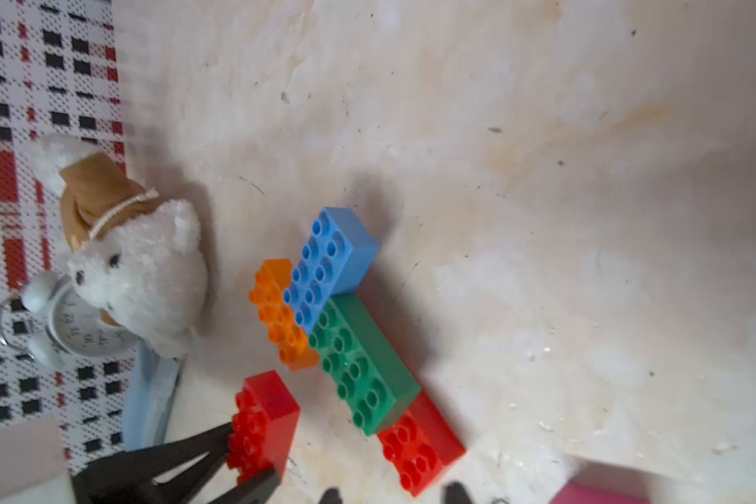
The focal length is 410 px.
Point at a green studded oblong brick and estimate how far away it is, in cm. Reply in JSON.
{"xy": [378, 387], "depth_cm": 19.6}
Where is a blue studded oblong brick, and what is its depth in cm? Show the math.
Position in the image: (338, 251)
Opposite edges: (300, 326), (355, 216)
Apparent size = √((355 − 300)² + (326 − 216)²) = 123 px
Actual size ≈ 6.7 cm
Distance from the camera = focal length × actual size / apparent size = 410 × 6.7 / 123 = 22.3 cm
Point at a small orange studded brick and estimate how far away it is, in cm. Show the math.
Position in the image: (274, 277)
Opposite edges: (264, 261), (296, 370)
Apparent size = √((296 − 264)² + (370 − 261)²) = 114 px
Actual size ≈ 6.7 cm
Distance from the camera = focal length × actual size / apparent size = 410 × 6.7 / 114 = 24.1 cm
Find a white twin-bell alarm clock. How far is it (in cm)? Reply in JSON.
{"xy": [76, 334], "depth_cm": 50.7}
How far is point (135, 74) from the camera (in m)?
0.546
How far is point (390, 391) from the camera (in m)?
0.190
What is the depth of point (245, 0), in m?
0.330
